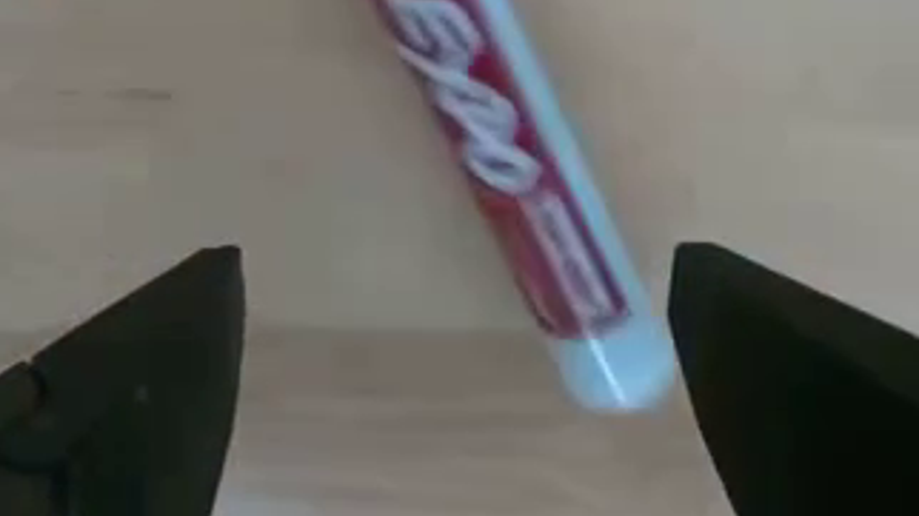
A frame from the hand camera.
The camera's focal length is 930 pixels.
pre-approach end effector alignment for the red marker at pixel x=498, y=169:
right: 0.7 cm, up: 0.3 cm
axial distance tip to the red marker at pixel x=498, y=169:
3.2 cm
